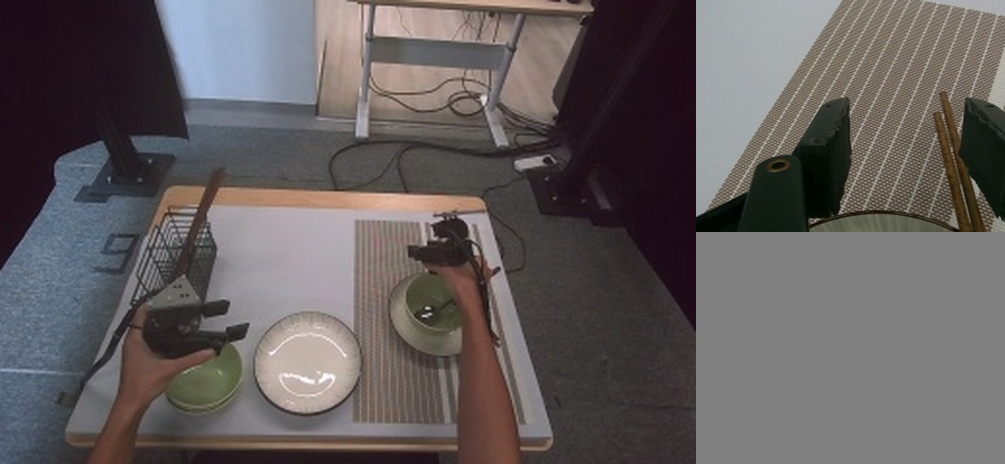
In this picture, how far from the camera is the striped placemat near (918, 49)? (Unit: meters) 0.206 m
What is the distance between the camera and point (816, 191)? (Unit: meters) 0.077 m
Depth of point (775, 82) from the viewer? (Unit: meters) 0.230 m
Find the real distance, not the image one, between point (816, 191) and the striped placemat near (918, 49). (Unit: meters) 0.162 m
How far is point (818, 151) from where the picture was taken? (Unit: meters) 0.073 m
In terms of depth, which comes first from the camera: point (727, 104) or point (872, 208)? Point (872, 208)
